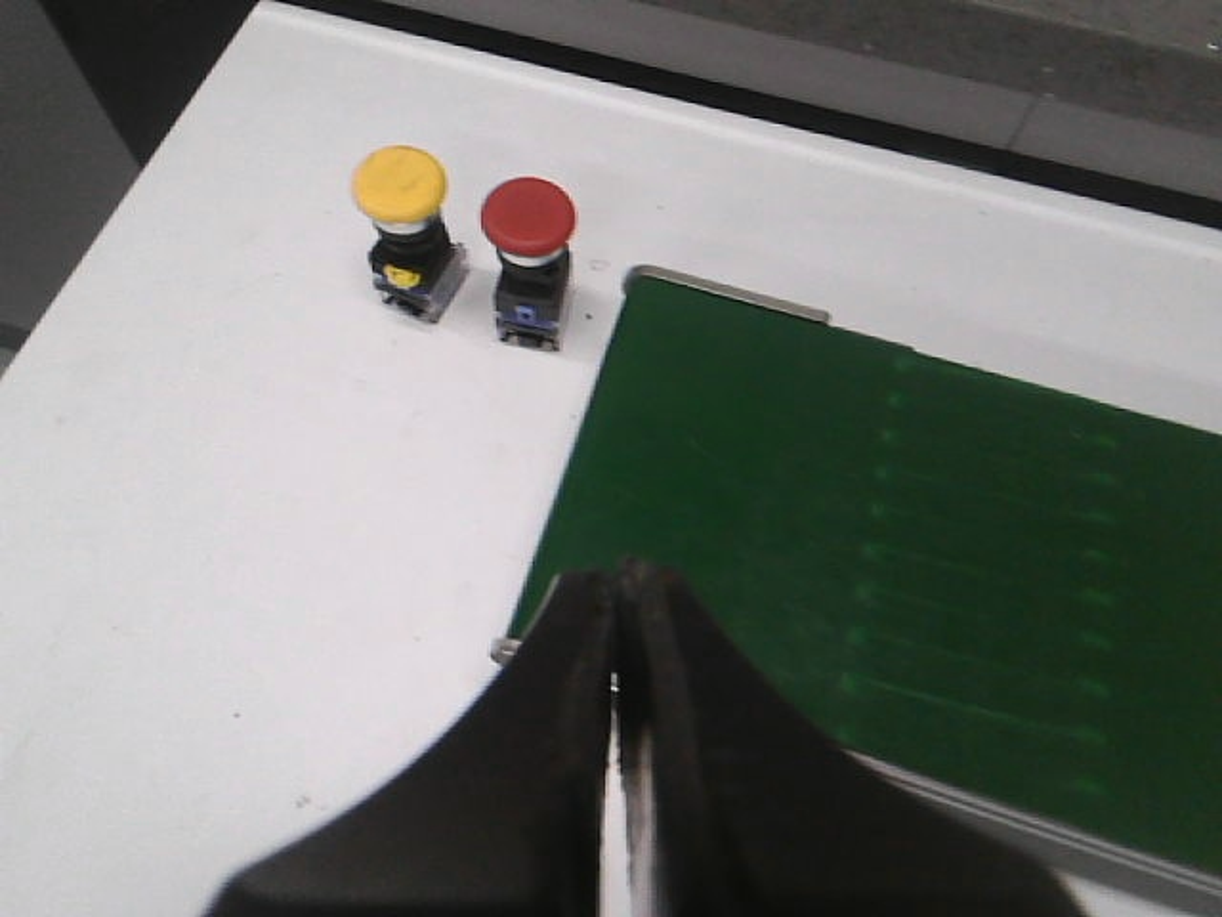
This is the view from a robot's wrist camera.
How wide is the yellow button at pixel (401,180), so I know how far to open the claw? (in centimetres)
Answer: About 3.7 centimetres, judging by the image.
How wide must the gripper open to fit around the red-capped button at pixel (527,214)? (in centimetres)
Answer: I'd say 3.7 centimetres.
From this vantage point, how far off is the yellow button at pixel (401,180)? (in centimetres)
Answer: It's about 38.0 centimetres away.
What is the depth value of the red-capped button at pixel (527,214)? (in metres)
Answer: Its depth is about 0.375 metres.
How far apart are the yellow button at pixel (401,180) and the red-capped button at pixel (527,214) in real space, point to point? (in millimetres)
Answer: My estimate is 53 millimetres.
